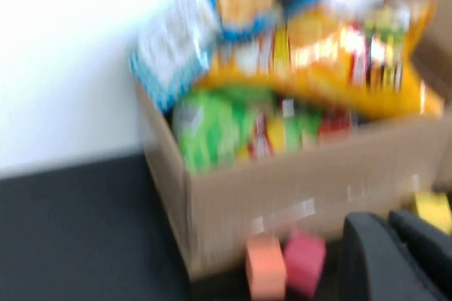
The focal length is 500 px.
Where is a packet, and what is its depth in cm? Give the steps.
Pixel: (328, 60)
Edge pixels: (211, 69), (409, 60)
Size in pixels = √((409 - 211)² + (69 - 60)²) = 198 px
Physical size ≈ 20.5 cm
Depth = focal length × physical size / size in pixels = 500 × 20.5 / 198 = 51.8 cm
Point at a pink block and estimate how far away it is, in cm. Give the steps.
Pixel: (305, 250)
Edge pixels: (294, 289), (311, 235)
Size in pixels = √((311 - 294)² + (289 - 235)²) = 57 px
Physical size ≈ 6.0 cm
Depth = focal length × physical size / size in pixels = 500 × 6.0 / 57 = 52.6 cm
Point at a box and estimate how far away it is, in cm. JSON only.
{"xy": [370, 170], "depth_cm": 52.5}
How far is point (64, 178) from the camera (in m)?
0.683
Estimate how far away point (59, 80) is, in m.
0.622
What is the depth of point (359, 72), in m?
0.503
